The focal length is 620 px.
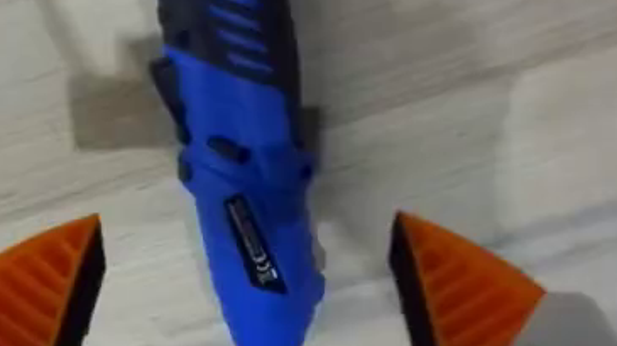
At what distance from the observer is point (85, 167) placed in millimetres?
268

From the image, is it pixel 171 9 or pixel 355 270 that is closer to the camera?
pixel 171 9

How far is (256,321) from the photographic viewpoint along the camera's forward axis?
0.27 m

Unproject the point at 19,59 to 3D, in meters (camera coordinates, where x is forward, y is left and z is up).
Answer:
(0.243, 0.118, 0.047)

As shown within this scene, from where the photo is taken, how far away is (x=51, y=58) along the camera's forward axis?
0.24 metres

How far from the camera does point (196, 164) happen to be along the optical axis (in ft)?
0.78

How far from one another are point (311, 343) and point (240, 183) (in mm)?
131

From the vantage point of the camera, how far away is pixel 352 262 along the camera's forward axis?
1.014ft

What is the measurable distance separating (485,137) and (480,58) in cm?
3.7

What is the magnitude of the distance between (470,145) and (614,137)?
64mm

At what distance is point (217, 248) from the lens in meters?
0.25

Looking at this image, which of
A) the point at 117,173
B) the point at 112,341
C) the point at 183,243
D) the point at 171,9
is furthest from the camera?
the point at 112,341

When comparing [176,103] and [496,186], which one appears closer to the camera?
[176,103]

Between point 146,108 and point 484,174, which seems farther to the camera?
point 484,174

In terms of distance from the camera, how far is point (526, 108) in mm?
283

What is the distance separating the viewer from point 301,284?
10.35 inches

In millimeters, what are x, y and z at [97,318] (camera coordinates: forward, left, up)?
(305, 109, -75)

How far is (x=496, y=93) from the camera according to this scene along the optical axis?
278mm

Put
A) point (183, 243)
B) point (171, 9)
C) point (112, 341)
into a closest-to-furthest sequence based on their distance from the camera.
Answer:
1. point (171, 9)
2. point (183, 243)
3. point (112, 341)

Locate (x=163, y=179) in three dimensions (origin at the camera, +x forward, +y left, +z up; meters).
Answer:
(0.276, 0.066, -0.003)

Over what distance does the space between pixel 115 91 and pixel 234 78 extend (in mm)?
64

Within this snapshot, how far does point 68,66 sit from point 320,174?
0.391 feet

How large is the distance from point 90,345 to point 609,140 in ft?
0.89
